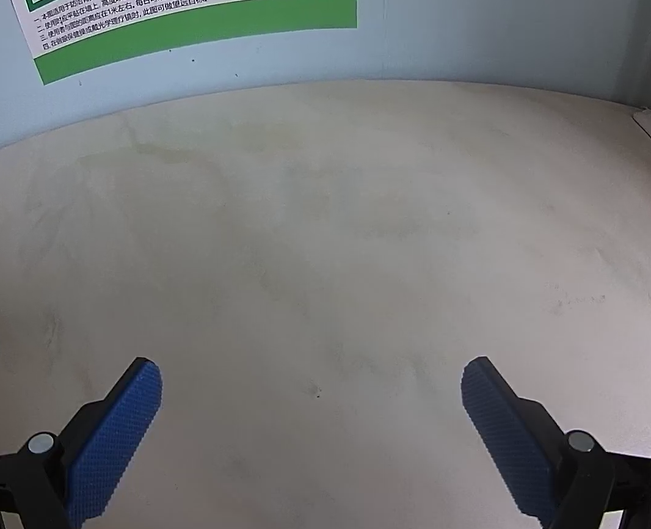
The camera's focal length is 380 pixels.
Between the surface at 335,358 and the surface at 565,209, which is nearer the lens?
surface at 335,358
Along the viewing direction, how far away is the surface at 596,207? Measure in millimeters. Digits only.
305
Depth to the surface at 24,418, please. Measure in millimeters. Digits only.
199
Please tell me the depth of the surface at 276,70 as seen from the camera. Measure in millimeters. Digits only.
464
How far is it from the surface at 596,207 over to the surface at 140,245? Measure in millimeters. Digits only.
433
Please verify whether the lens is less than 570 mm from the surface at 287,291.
Yes.
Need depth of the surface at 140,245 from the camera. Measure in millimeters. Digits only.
299
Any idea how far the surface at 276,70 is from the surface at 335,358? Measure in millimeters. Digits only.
403
